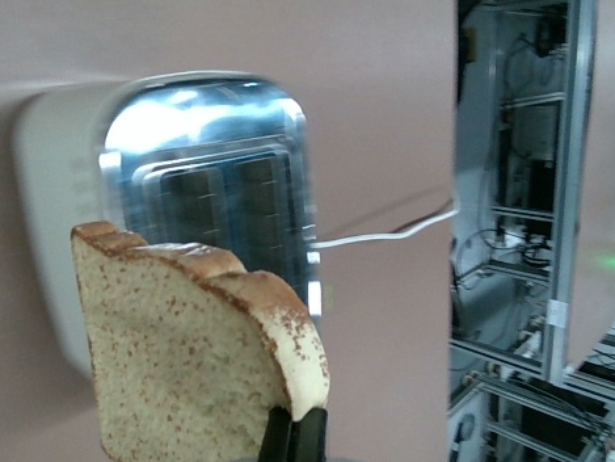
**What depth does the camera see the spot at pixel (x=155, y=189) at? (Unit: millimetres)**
Roughly 293 millimetres.

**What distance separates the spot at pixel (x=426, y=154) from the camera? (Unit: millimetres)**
Roughly 784 millimetres.

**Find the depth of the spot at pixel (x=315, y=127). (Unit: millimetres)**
Roughly 619 millimetres.

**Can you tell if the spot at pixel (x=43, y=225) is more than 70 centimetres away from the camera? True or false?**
False.

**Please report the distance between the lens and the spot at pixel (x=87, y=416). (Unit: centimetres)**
Roughly 47.4 centimetres.

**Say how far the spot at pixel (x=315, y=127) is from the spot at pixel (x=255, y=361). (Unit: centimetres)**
Roughly 49.0 centimetres.

